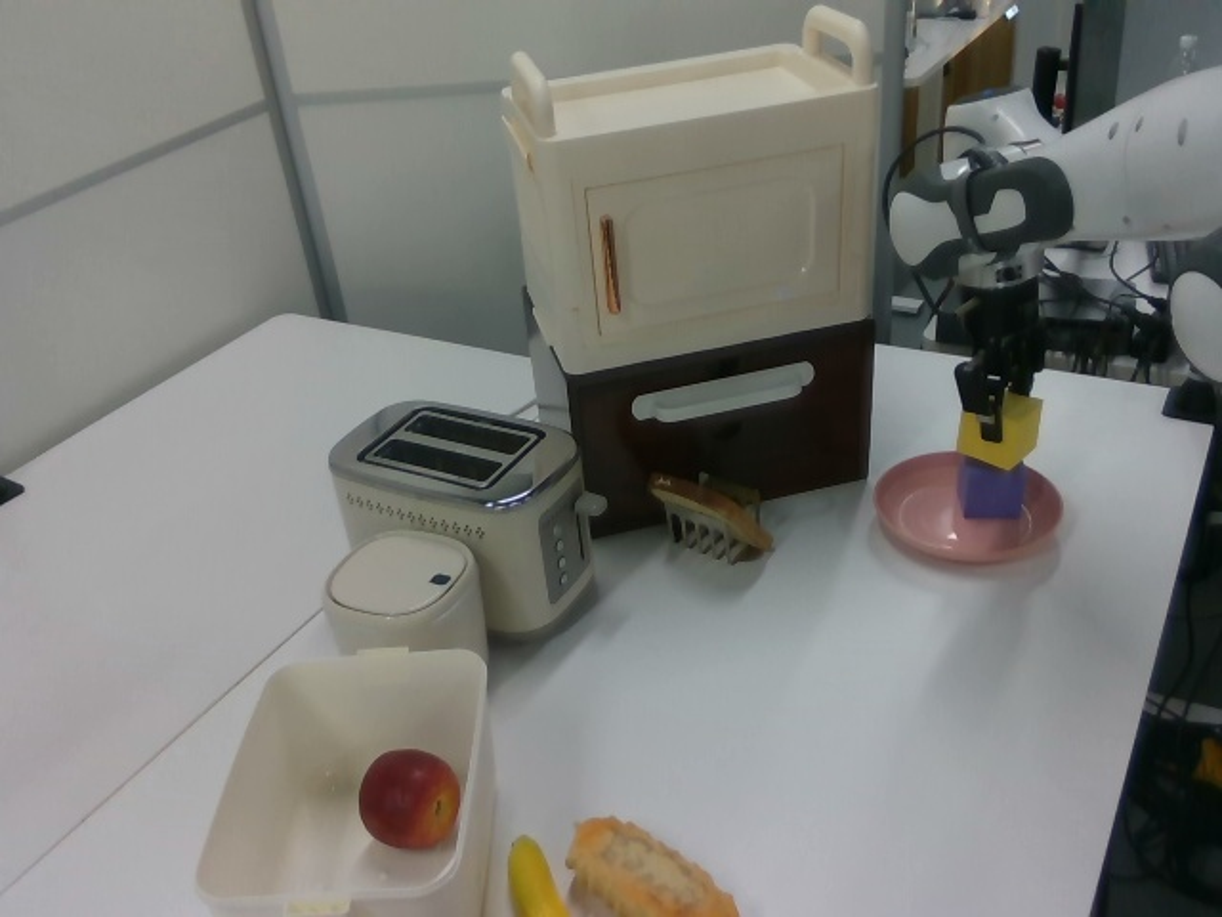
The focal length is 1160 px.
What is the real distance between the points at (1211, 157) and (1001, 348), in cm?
49.1
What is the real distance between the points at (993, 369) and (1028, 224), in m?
0.344
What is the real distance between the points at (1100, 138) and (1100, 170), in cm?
2.3
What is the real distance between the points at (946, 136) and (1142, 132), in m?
0.355
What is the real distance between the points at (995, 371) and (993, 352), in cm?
2.6
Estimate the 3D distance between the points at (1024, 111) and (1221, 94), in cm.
36.0
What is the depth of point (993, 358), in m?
1.177
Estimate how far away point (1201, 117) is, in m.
0.704
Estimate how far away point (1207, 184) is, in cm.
70.9
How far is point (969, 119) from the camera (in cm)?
106.6
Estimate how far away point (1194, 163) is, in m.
0.711
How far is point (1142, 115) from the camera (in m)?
0.765
